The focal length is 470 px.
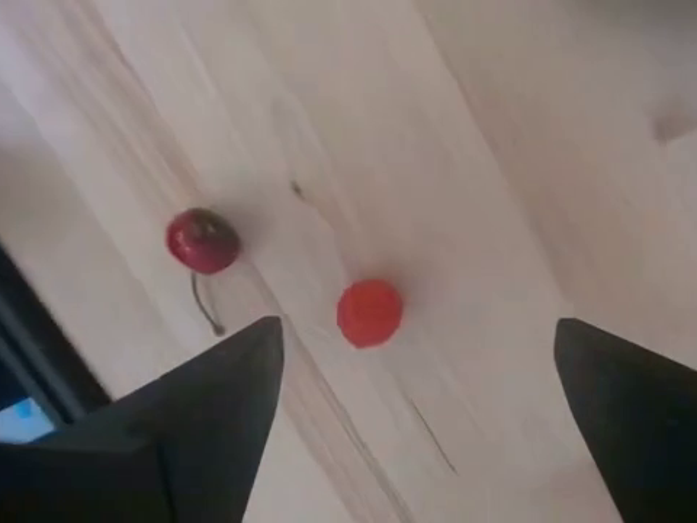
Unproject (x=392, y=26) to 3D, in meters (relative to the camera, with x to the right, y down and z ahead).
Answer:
(0.014, -0.074, 0.149)

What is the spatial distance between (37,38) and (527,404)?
0.727 feet

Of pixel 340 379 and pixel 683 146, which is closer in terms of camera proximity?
pixel 683 146

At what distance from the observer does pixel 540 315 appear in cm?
16.3

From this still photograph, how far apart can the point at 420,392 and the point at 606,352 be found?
0.342 ft

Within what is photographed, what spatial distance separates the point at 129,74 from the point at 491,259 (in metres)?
0.14

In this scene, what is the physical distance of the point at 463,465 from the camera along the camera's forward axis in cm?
18.6

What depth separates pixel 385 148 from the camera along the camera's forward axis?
159 millimetres

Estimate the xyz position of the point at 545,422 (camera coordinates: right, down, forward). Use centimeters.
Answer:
(7.5, 6.1, 17.4)

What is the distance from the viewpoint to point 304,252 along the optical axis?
0.18m

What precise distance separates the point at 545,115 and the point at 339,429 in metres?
0.14

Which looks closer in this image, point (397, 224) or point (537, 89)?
point (537, 89)

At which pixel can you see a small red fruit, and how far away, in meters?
(369,311), 0.161 meters

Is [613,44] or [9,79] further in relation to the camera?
[9,79]

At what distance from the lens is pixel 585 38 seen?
13.7 centimetres

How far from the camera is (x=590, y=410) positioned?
9.0 centimetres

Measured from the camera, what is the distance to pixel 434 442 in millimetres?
186

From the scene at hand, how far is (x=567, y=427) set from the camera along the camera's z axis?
0.17 m
